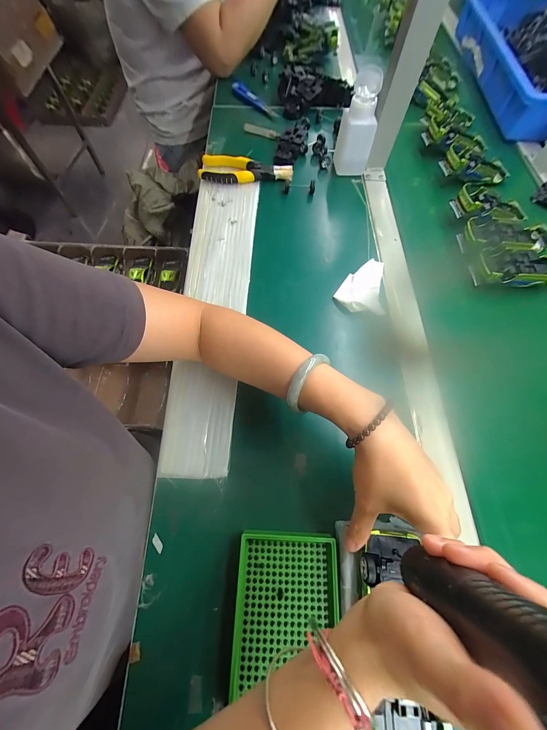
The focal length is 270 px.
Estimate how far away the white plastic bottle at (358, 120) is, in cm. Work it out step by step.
Edge pixels: (372, 64), (346, 176)
Real size parallel to the image plane ≈ 20.0 cm
Size in the image = √((372 - 346)² + (176 - 64)²) = 115 px
Depth = focal length × real size / size in the image = 270 × 20.0 / 115 = 47.0 cm
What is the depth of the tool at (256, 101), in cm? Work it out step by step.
Edge pixels: (231, 84), (272, 119)
Real size parallel to the image plane ≈ 12.3 cm
Size in the image = √((272 - 231)² + (119 - 84)²) = 54 px
Depth = focal length × real size / size in the image = 270 × 12.3 / 54 = 61.5 cm
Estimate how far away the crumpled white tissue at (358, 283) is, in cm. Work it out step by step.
Edge pixels: (373, 258), (373, 312)
Real size parallel to the image plane ≈ 8.1 cm
Size in the image = 312 - 258 = 54 px
Depth = focal length × real size / size in the image = 270 × 8.1 / 54 = 40.5 cm
